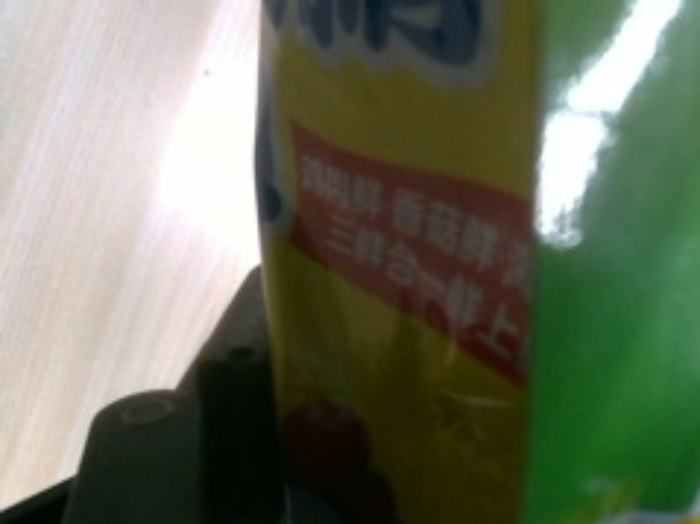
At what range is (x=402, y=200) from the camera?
0.181 ft

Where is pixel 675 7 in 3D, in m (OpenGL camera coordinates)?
(0.023, 0.018, -0.043)

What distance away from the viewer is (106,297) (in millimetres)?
244

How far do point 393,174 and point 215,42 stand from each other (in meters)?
0.218

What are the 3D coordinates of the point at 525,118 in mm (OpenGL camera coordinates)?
(13, 11, -46)

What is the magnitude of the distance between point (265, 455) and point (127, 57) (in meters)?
0.178

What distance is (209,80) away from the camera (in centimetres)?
25.6

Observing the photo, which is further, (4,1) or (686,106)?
(4,1)

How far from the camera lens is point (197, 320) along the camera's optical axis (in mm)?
300

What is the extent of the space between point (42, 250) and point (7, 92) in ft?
0.171

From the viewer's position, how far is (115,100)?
0.218m

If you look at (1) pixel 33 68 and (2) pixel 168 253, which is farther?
(2) pixel 168 253

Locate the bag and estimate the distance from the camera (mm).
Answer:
(508, 270), 50 mm

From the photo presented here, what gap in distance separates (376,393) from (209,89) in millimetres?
220

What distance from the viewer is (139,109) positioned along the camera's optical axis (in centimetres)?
22.9

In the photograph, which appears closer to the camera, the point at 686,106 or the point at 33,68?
the point at 686,106

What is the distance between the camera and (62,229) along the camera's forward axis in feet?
0.710

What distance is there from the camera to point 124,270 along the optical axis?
24.8cm
